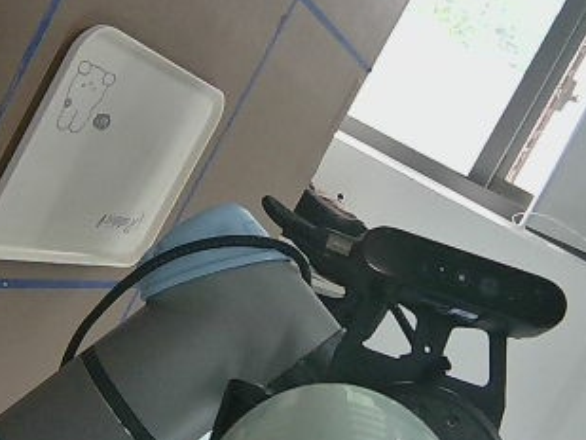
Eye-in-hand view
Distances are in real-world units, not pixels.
Estimate the distance that separates pixel (95, 410) and pixel (25, 99).

0.338 metres.

Estimate the distance that separates pixel (6, 173) and pixel (91, 374).

0.322 metres.

Estimate the distance that separates pixel (416, 382) and pixel (8, 188).

0.472 metres.

